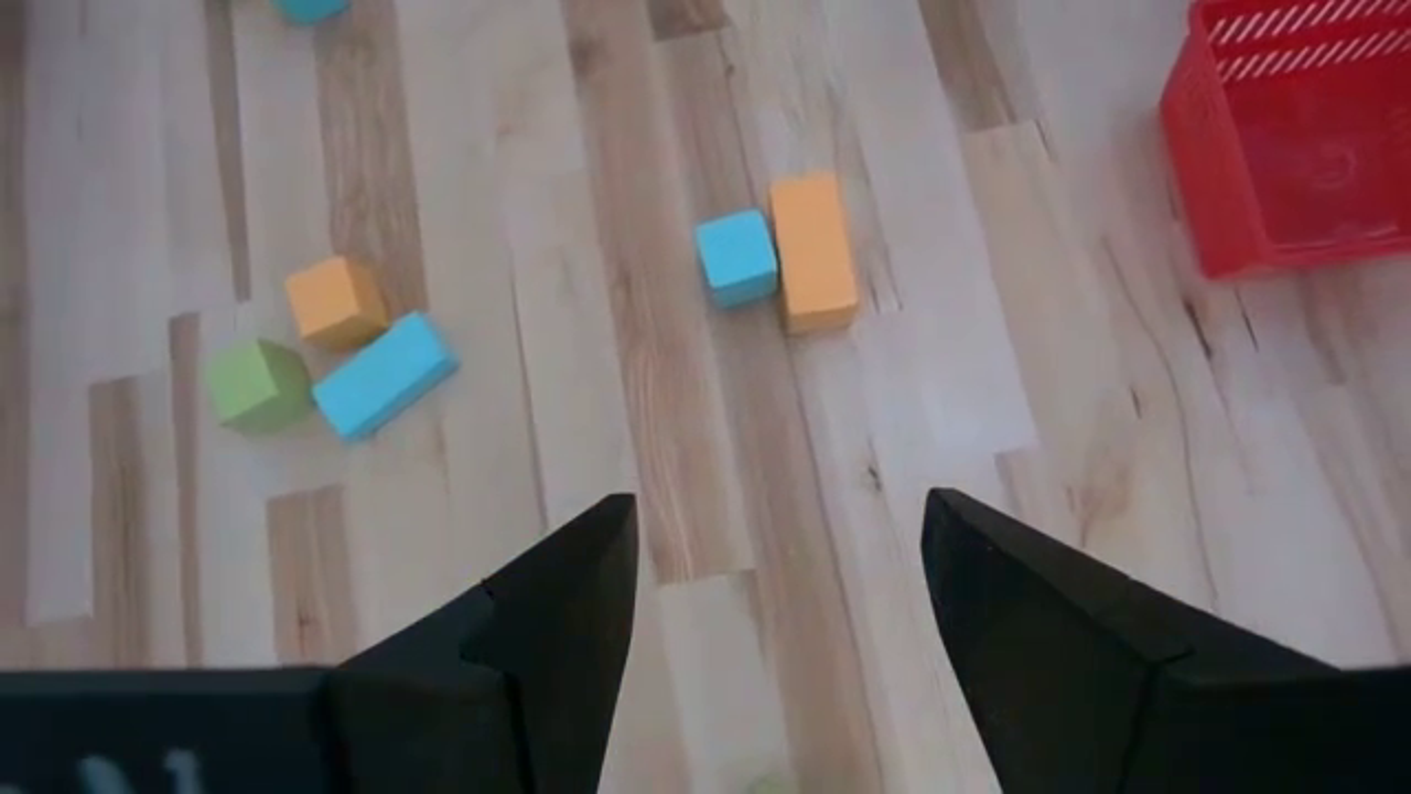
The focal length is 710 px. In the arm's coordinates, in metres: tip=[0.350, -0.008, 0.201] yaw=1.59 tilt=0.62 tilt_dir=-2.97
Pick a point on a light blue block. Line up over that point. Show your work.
Light blue block: pixel (400, 367)
Spot straight below the gripper: (791, 564)
Error right in the image ≈ -0.174 m
Error up in the image ≈ 0.086 m
Image right, in the arm's axes = (cos(yaw), sin(yaw)) = (cos(1.59), sin(1.59)) = (-0.019, 1.000)
Image up, in the arm's axes = (-sin(yaw), cos(yaw)) = (-1.000, -0.019)
Move = error right × image right + error up × image up = -0.174 × (-0.019, 1.000) + 0.086 × (-1.000, -0.019) = (-0.083, -0.176) m
Goal = tip + move = (0.350, -0.008) + (-0.083, -0.176) = (0.267, -0.184) m
Distance to move = √((-0.083)² + (-0.176)²) = 0.195 m
Already lined up (within 0.02 m)? 0.195 ≥ 0.02, so no
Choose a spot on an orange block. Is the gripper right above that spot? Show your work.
Orange block: pixel (805, 199)
Spot straight below the gripper: (791, 564)
Error right in the image ≈ 0.010 m
Error up in the image ≈ 0.152 m
Image right, in the arm's axes = (cos(yaw), sin(yaw)) = (cos(1.59), sin(1.59)) = (-0.019, 1.000)
Image up, in the arm's axes = (-sin(yaw), cos(yaw)) = (-1.000, -0.019)
Move = error right × image right + error up × image up = 0.010 × (-0.019, 1.000) + 0.152 × (-1.000, -0.019) = (-0.152, 0.007) m
Goal = tip + move = (0.350, -0.008) + (-0.152, 0.007) = (0.198, -0.001) m
Distance to move = √((-0.152)² + 0.007²) = 0.152 m
Lined up (within 0.02 m)? 0.152 ≥ 0.02, so no
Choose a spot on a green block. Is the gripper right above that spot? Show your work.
Green block: pixel (256, 376)
Spot straight below the gripper: (791, 564)
Error right in the image ≈ -0.234 m
Error up in the image ≈ 0.079 m
Image right, in the arm's axes = (cos(yaw), sin(yaw)) = (cos(1.59), sin(1.59)) = (-0.019, 1.000)
Image up, in the arm's axes = (-sin(yaw), cos(yaw)) = (-1.000, -0.019)
Move = error right × image right + error up × image up = -0.234 × (-0.019, 1.000) + 0.079 × (-1.000, -0.019) = (-0.075, -0.236) m
Goal = tip + move = (0.350, -0.008) + (-0.075, -0.236) = (0.275, -0.244) m
Distance to move = √((-0.075)² + (-0.236)²) = 0.248 m
Lined up (within 0.02 m)? 0.248 ≥ 0.02, so no
